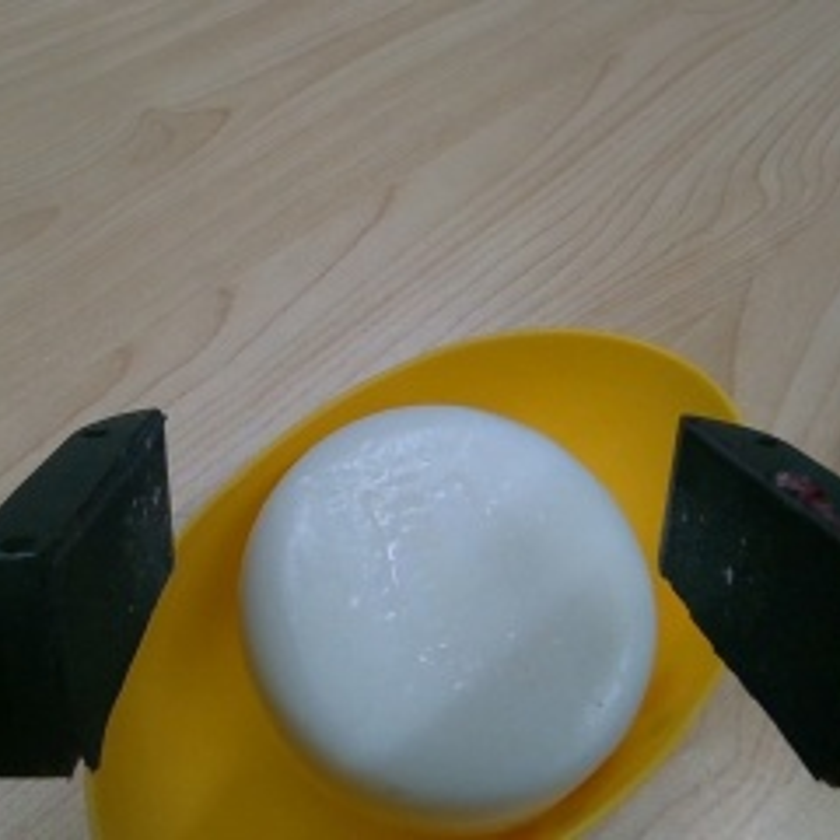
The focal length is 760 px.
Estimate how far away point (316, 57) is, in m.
0.270
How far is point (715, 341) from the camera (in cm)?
21.7
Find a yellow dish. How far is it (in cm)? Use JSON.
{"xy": [201, 778], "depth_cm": 12.0}
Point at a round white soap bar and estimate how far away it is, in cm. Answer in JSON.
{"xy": [449, 593], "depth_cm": 11.1}
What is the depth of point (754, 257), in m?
0.234
